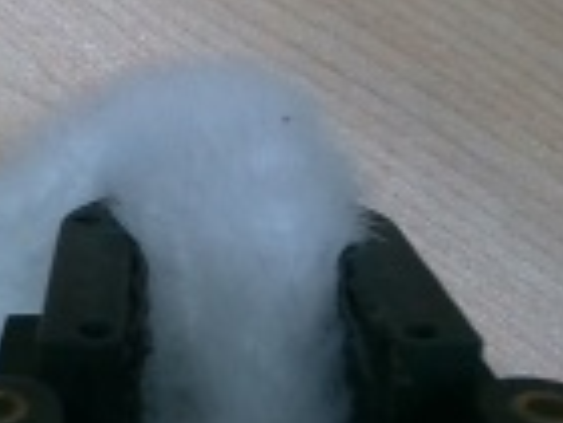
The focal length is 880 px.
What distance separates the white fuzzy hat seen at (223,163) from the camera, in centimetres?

9.6 cm.

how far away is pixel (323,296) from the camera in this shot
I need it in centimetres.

9.4 cm.

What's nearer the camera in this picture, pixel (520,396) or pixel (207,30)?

Pixel (520,396).

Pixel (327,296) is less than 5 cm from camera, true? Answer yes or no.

No.

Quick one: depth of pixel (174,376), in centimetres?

9.2 cm.

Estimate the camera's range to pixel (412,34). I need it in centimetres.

12.1 cm.

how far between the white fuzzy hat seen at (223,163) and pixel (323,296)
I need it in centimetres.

1.8 cm.

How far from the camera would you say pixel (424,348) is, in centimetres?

7.6 cm.

